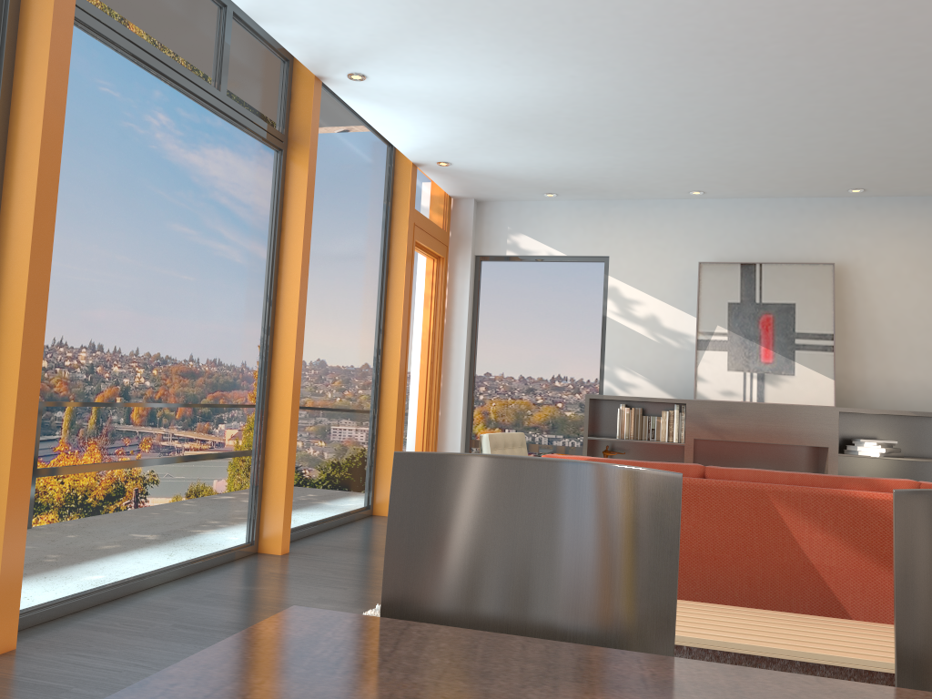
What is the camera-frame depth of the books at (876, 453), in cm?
692.2
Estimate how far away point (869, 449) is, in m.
6.91
